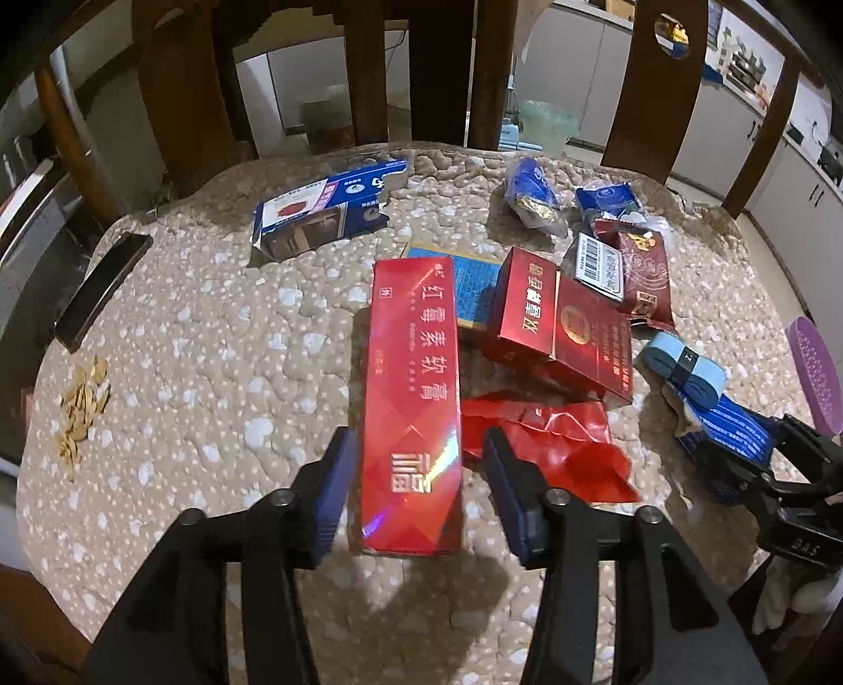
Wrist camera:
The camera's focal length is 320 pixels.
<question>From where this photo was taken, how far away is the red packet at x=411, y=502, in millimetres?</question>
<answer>The depth of the red packet at x=411, y=502 is 111 mm.</answer>
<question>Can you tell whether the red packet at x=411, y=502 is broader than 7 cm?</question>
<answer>no</answer>
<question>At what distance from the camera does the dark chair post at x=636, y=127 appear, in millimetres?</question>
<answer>The range from the camera to the dark chair post at x=636, y=127 is 213 mm.</answer>
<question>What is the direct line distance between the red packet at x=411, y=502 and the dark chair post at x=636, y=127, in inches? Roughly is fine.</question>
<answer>The actual distance between the red packet at x=411, y=502 and the dark chair post at x=636, y=127 is close to 15 in.</answer>
